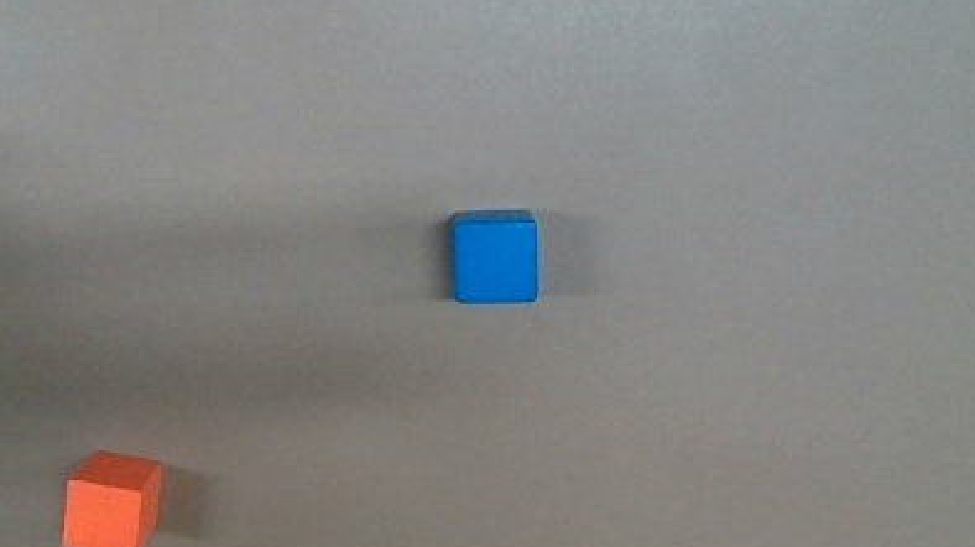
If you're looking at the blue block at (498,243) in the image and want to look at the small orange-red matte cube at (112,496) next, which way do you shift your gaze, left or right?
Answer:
Left
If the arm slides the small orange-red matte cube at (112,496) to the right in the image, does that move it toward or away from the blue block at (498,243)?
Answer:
Toward
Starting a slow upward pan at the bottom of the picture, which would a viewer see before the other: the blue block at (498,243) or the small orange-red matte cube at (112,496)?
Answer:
The small orange-red matte cube
